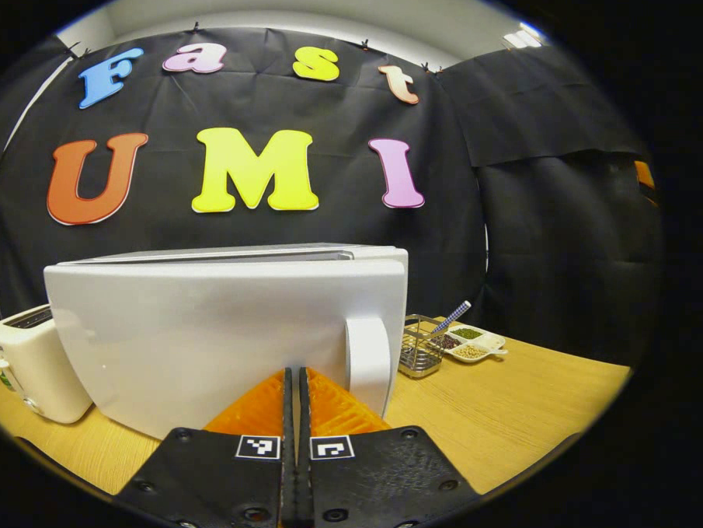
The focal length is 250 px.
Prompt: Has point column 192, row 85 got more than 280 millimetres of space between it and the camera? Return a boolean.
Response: true

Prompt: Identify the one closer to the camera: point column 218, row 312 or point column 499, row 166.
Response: point column 218, row 312

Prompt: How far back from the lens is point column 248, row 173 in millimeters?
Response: 604 millimetres

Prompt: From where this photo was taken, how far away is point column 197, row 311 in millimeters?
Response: 122 millimetres

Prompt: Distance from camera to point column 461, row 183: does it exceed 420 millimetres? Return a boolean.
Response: true

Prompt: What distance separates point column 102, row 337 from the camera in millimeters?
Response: 102 millimetres

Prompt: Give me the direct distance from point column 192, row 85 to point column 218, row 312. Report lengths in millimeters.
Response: 878 millimetres

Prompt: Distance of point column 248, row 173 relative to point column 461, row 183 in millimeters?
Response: 868 millimetres

